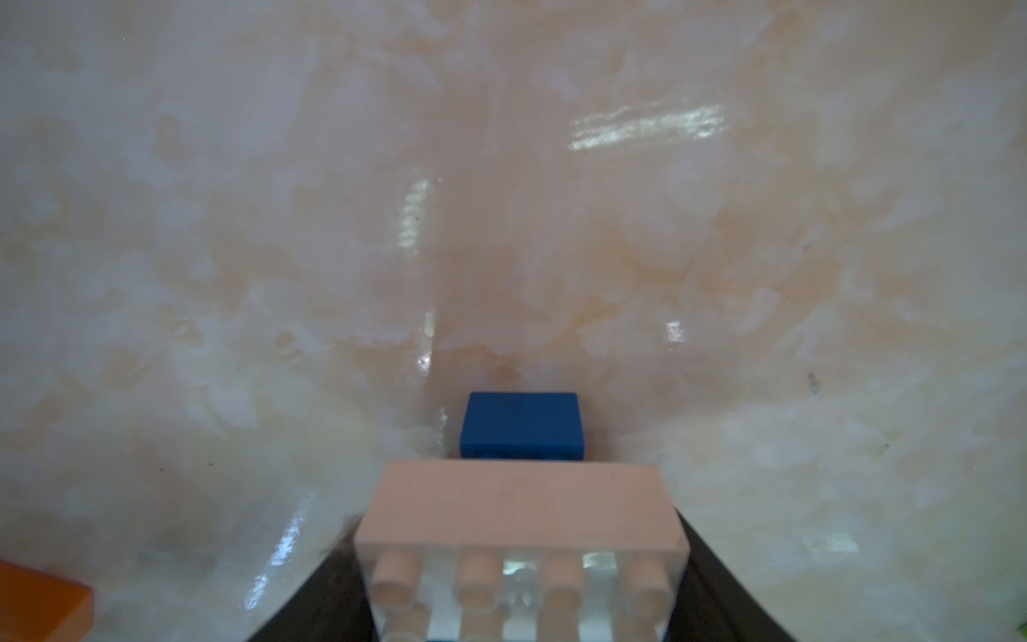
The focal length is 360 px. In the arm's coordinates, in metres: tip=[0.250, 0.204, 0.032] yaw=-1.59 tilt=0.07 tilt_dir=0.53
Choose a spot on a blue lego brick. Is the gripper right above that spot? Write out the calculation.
Blue lego brick: pixel (515, 424)
Where the gripper would land: (516, 452)
Gap right in the picture ≈ 0.000 m
Gap up in the picture ≈ 0.022 m
Picture right, in the arm's axes = (cos(yaw), sin(yaw)) = (cos(-1.59), sin(-1.59)) = (-0.019, -1.000)
Picture up, in the arm's axes = (-sin(yaw), cos(yaw)) = (1.000, -0.019)
Move = gap right × picture right + gap up × picture up = 0.000 × (-0.019, -1.000) + 0.022 × (1.000, -0.019) = (0.022, 0.000) m
Goal = tip + move = (0.250, 0.204) + (0.022, 0.000) = (0.272, 0.204) m
Length of the move = √(0.022² + 0.000²) = 0.022 m
Lined up (within 0.02 m)? 0.022 ≥ 0.02, so no
